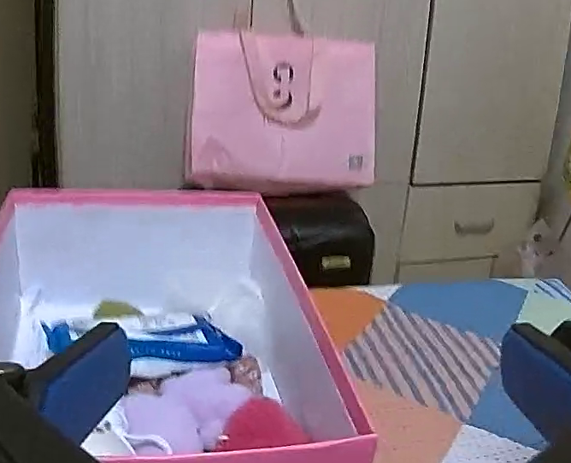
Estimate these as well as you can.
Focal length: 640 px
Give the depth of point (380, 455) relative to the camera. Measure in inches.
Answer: 16.1 in
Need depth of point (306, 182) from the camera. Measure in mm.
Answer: 1081 mm
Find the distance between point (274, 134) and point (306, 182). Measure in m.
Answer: 0.097 m
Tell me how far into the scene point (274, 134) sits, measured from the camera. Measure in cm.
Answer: 106.6 cm
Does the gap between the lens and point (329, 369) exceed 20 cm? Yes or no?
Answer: yes
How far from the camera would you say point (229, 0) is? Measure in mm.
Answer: 1081 mm
